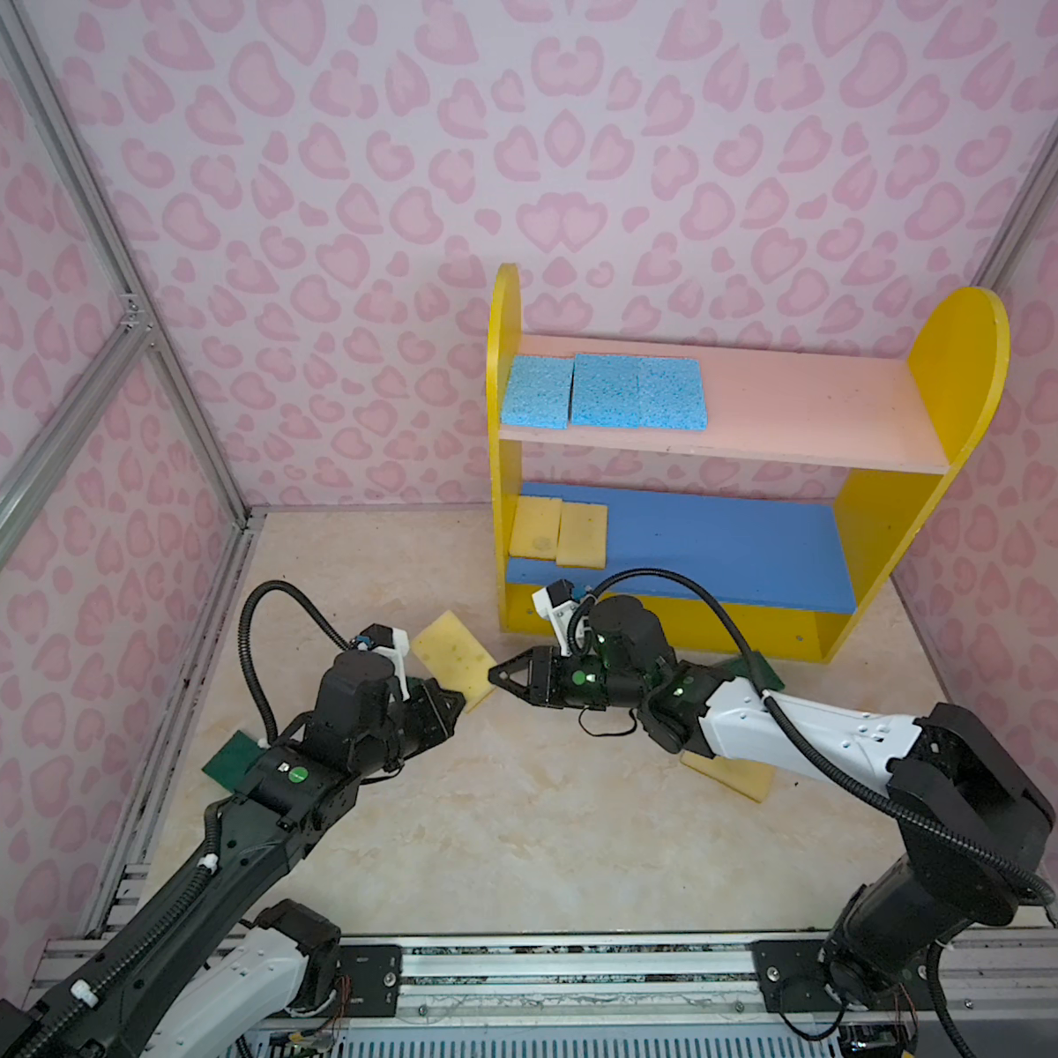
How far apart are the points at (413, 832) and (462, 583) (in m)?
0.417
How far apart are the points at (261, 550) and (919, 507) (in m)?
1.021
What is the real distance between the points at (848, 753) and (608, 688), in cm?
25.3
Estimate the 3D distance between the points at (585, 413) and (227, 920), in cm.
57.9
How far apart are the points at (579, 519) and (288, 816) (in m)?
0.602
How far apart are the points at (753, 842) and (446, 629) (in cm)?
48.0
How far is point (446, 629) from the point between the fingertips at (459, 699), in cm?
9.0
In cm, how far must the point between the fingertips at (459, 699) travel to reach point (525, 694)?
9.2
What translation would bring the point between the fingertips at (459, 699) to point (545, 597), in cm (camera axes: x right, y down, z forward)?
10.2, -12.3, -1.2
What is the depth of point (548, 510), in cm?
100.3
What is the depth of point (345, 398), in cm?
108.9
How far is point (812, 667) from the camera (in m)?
1.027
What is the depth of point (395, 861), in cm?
83.7
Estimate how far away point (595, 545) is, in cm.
96.1
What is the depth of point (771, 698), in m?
0.573
